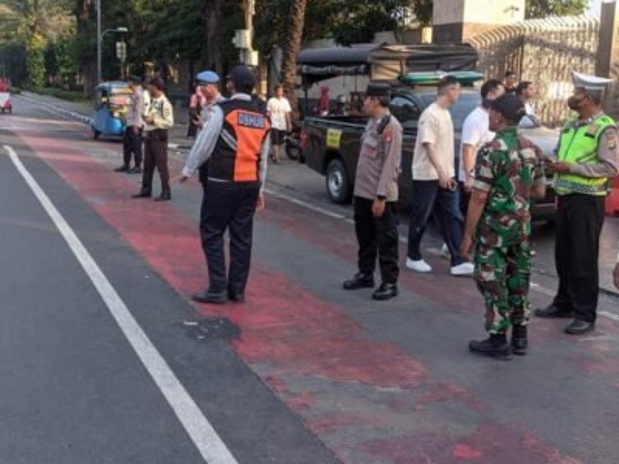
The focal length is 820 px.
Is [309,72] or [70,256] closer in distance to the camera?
[70,256]

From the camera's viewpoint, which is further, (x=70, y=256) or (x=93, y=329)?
(x=70, y=256)

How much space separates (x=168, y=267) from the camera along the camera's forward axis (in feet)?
25.3

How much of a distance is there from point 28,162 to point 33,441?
1322 cm

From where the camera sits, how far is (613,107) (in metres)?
14.4

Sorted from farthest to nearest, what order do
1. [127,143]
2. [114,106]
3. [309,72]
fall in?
[309,72] → [114,106] → [127,143]

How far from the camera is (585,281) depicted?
624 cm

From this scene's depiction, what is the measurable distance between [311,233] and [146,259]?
260cm

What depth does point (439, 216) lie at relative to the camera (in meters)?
8.36

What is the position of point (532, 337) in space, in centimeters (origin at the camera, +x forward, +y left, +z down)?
(609, -165, 78)

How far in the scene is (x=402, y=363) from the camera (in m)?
5.32

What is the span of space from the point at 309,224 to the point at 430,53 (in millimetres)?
8386

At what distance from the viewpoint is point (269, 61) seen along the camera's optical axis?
3282 cm

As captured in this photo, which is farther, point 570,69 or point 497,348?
point 570,69

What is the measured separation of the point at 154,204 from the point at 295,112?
33.1 ft

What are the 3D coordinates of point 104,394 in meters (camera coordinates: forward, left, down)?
(4.54, 1.14, 0.90)

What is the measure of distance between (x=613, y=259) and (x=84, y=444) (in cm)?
658

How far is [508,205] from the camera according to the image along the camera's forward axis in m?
5.41

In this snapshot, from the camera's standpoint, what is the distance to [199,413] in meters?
4.33

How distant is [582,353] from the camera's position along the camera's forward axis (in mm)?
5752

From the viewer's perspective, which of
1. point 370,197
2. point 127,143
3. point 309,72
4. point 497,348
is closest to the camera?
point 497,348

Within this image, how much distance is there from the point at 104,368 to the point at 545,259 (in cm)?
553

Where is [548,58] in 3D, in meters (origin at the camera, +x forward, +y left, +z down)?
(16.71, -4.89, -3.56)
